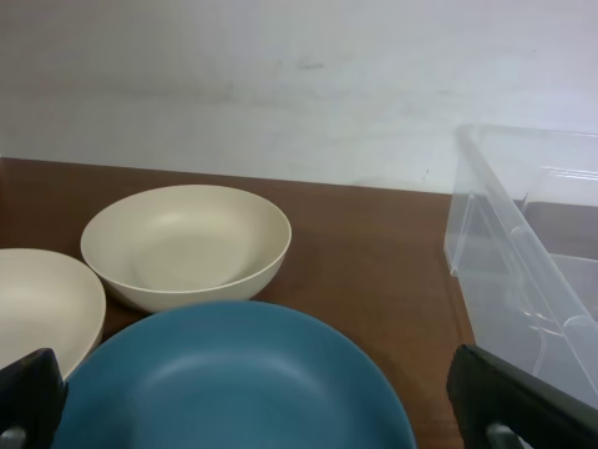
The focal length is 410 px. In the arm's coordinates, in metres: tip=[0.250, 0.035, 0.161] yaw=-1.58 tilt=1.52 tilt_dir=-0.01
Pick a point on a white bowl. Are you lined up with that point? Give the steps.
White bowl: at (186, 245)
Going straight down, the gripper lands: below the picture
Error right in the picture ≈ -0.079 m
Error up in the picture ≈ 0.321 m
Picture right, in the arm's axes = (cos(yaw), sin(yaw)) = (cos(-1.58), sin(-1.58)) = (-0.009, -1.000)
Picture up, in the arm's axes = (-sin(yaw), cos(yaw)) = (1.000, -0.009)
Move = error right × picture right + error up × picture up = -0.079 × (-0.009, -1.000) + 0.321 × (1.000, -0.009) = (0.322, 0.076) m
Goal = tip + move = (0.250, 0.035) + (0.322, 0.076) = (0.572, 0.111) m
Distance to move = √(0.322² + 0.076²) = 0.331 m
Lined up (within 0.02 m)? 0.331 ≥ 0.02, so no
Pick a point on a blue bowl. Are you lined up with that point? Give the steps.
Blue bowl: at (227, 374)
Going straight down, the gripper lands: below the picture
Error right in the picture ≈ -0.019 m
Error up in the picture ≈ 0.137 m
Picture right, in the arm's axes = (cos(yaw), sin(yaw)) = (cos(-1.58), sin(-1.58)) = (-0.009, -1.000)
Picture up, in the arm's axes = (-sin(yaw), cos(yaw)) = (1.000, -0.009)
Move = error right × picture right + error up × picture up = -0.019 × (-0.009, -1.000) + 0.137 × (1.000, -0.009) = (0.137, 0.018) m
Goal = tip + move = (0.250, 0.035) + (0.137, 0.018) = (0.387, 0.053) m
Distance to move = √(0.137² + 0.018²) = 0.138 m
Lined up (within 0.02 m)? 0.138 ≥ 0.02, so no
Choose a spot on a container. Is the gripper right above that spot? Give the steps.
Container: at (560, 297)
Going straight down, the gripper lands: below the picture
Error right in the picture ≈ 0.137 m
Error up in the picture ≈ 0.077 m
Picture right, in the arm's axes = (cos(yaw), sin(yaw)) = (cos(-1.58), sin(-1.58)) = (-0.009, -1.000)
Picture up, in the arm's axes = (-sin(yaw), cos(yaw)) = (1.000, -0.009)
Move = error right × picture right + error up × picture up = 0.137 × (-0.009, -1.000) + 0.077 × (1.000, -0.009) = (0.076, -0.138) m
Goal = tip + move = (0.250, 0.035) + (0.076, -0.138) = (0.326, -0.103) m
Distance to move = √(0.076² + (-0.138)²) = 0.158 m
Lined up (within 0.02 m)? 0.158 ≥ 0.02, so no
